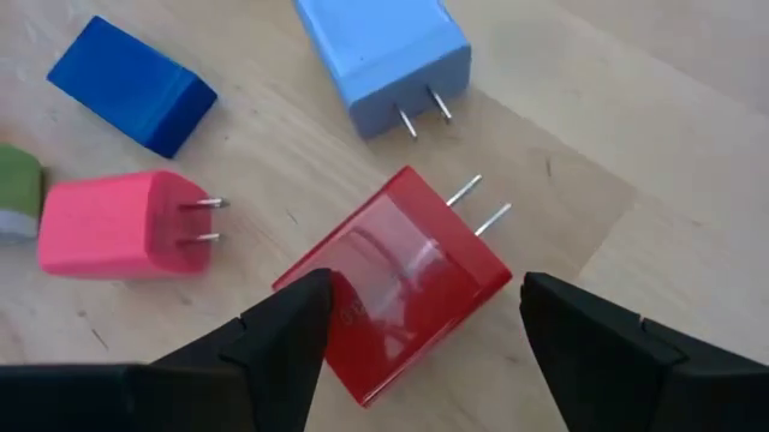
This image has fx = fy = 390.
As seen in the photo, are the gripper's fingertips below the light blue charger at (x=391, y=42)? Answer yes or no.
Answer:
Yes
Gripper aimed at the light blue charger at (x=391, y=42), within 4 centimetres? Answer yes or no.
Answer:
No
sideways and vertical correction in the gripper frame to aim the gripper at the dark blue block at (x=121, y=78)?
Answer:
Left 10.8 centimetres, up 5.4 centimetres
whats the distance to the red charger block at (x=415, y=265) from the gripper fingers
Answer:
About 0.9 centimetres
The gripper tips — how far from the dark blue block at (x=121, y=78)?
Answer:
About 13.2 centimetres
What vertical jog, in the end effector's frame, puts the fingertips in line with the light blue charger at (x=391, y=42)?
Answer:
Up 6.4 centimetres
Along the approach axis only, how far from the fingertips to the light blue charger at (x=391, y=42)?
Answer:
About 3.3 centimetres
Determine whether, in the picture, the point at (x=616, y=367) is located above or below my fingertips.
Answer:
Below
